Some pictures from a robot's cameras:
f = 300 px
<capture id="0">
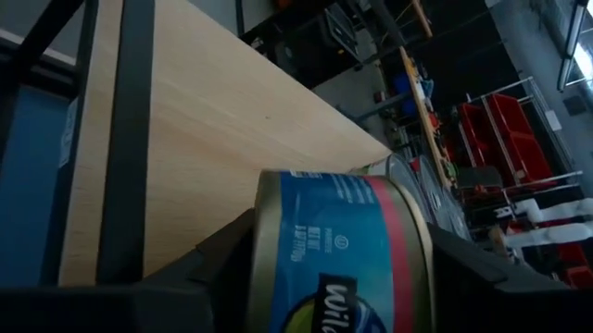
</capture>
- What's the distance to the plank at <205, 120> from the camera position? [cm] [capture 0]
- 15 centimetres.
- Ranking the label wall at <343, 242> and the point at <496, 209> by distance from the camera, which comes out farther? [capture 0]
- The point at <496, 209>.
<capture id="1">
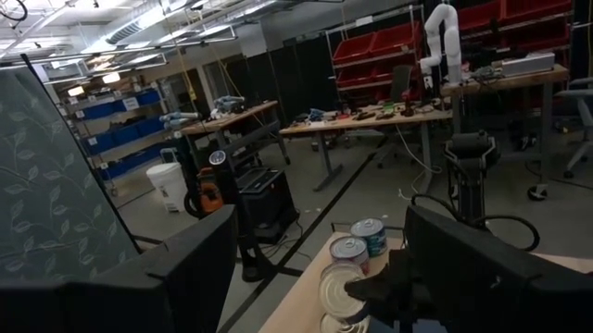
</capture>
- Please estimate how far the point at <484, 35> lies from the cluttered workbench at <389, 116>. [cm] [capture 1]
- 169 centimetres.
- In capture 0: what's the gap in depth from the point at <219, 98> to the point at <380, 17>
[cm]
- 309 centimetres.
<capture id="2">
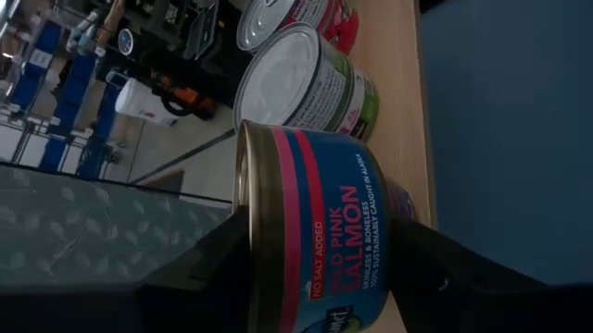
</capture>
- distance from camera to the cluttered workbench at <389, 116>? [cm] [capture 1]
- 286 centimetres.
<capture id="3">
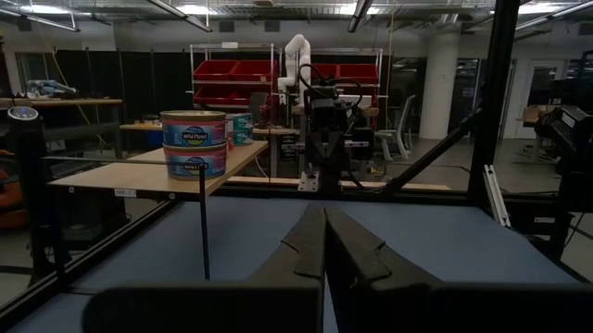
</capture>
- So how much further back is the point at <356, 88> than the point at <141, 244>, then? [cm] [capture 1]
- 74 centimetres.
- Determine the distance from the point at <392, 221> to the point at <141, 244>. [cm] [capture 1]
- 264 centimetres.
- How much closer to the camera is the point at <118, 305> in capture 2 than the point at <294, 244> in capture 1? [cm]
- 257 centimetres.
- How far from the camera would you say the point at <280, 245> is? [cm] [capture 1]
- 264 centimetres.
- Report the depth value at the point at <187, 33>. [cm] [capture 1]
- 565 centimetres.
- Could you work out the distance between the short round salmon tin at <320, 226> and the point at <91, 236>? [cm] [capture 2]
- 160 centimetres.
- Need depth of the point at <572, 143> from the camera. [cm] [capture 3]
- 65 centimetres.
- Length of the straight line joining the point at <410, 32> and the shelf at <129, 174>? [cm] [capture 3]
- 500 centimetres.
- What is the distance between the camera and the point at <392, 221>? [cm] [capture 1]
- 257 centimetres.
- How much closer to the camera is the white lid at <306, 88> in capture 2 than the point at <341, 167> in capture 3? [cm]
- 60 centimetres.
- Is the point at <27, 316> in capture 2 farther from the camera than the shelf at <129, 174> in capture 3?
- No.
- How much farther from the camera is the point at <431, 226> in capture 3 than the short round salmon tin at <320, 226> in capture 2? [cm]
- 54 centimetres.
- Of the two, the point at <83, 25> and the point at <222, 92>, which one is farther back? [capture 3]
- The point at <83, 25>.
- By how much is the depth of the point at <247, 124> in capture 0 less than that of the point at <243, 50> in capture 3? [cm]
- 421 centimetres.
